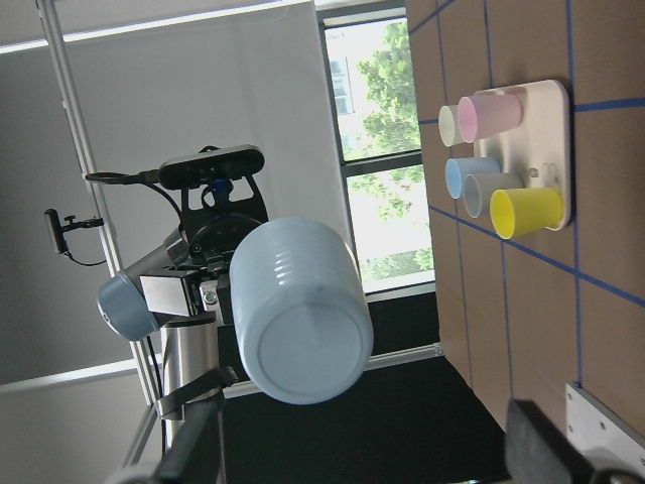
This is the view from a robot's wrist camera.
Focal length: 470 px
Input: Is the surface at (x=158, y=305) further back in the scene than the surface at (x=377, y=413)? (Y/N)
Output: N
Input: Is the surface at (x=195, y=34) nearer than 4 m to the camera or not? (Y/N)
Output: Y
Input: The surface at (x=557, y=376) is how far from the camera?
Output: 0.82 m
